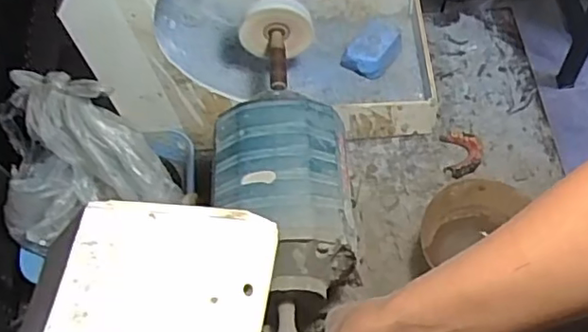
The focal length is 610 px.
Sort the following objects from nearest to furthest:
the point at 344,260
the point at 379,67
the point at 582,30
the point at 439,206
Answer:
the point at 344,260 < the point at 439,206 < the point at 379,67 < the point at 582,30

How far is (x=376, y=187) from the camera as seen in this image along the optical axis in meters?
0.720

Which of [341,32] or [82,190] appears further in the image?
[341,32]

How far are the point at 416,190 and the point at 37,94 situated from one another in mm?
422

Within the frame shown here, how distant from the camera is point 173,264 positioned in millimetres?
347

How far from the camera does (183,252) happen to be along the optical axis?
0.348 m

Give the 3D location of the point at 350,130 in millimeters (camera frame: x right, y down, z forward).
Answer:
(70, -43, 743)

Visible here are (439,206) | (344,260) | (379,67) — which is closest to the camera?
(344,260)

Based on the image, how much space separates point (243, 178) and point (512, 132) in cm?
37.8

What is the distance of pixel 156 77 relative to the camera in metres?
0.647

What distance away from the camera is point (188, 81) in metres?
0.654

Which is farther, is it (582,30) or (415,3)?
(582,30)

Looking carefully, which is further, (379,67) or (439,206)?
(379,67)

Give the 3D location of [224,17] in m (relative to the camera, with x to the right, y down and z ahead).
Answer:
(-0.090, -0.196, 0.824)

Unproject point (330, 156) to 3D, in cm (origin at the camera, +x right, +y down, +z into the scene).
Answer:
(3.4, -0.8, 55.5)

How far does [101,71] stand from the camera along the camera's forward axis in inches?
24.86

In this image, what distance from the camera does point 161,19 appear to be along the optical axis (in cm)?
77.3

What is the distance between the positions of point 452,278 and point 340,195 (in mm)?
138

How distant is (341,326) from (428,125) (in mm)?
329

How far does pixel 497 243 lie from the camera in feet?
1.415

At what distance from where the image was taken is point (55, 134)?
2.139 feet

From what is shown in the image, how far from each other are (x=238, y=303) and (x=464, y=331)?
196mm

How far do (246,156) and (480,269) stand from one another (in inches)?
8.92
